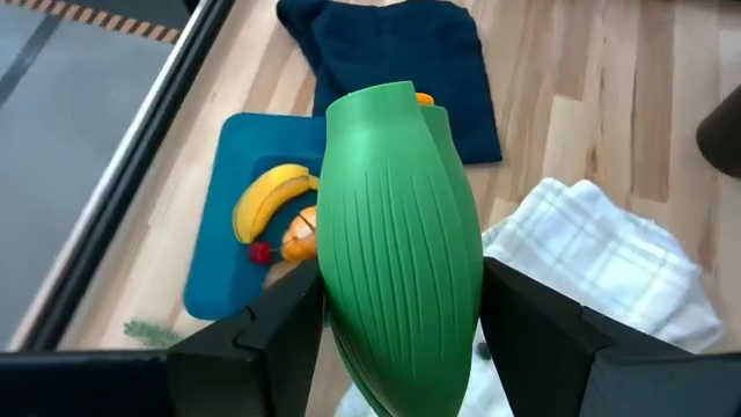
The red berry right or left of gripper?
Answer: left
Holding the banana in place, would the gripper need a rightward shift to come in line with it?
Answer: No.
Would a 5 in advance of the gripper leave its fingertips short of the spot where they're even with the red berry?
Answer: Yes.
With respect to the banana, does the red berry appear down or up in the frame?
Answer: down
